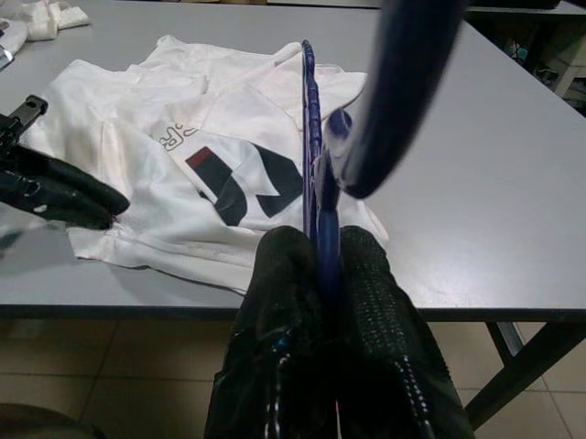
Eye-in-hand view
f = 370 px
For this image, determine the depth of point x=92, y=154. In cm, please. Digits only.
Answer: 29.5
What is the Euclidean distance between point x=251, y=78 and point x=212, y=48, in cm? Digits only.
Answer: 12.8
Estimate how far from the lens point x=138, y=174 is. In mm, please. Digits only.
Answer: 268
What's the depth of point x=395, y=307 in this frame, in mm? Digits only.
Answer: 62
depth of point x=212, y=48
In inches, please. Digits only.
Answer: 20.0
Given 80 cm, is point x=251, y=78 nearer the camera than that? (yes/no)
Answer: yes
